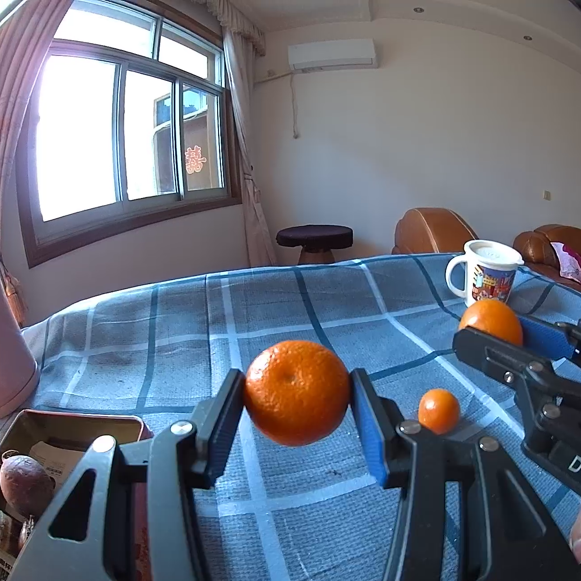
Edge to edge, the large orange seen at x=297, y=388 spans 4 cm.
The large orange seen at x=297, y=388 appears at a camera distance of 10 cm.
